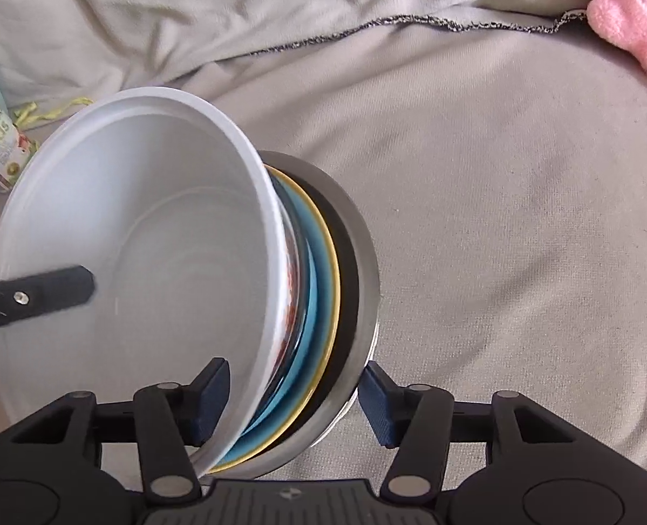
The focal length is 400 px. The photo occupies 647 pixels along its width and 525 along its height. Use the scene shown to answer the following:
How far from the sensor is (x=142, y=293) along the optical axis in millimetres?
157

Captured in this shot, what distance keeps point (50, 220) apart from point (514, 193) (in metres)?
0.270

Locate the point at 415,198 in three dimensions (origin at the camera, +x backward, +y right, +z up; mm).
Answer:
(-261, 62, 43)

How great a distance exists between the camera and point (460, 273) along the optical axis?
0.234 meters

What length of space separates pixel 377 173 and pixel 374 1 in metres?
0.213

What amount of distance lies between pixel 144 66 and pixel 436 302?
453 mm

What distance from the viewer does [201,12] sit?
0.376m

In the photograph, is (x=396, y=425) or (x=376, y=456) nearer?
(x=396, y=425)

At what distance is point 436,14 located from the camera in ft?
1.141

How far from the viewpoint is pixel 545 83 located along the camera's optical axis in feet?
0.935

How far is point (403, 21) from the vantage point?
0.353 metres

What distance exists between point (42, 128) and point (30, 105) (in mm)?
76

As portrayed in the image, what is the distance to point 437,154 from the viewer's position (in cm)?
27.3

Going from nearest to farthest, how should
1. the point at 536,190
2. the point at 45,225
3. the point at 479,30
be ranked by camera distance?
the point at 45,225 → the point at 536,190 → the point at 479,30

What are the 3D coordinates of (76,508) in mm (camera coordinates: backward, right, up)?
(-44, -37, -37)

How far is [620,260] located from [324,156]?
0.734ft

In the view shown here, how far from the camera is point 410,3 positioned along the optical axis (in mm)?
338

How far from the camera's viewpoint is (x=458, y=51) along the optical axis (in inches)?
12.43

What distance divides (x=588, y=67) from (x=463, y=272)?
0.259m

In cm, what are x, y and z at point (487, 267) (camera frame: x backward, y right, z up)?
(-23.2, 10.0, -0.3)

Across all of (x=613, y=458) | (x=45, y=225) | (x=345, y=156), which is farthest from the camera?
(x=345, y=156)

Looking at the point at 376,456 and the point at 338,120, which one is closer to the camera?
the point at 376,456

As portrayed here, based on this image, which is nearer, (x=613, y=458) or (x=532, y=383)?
(x=613, y=458)
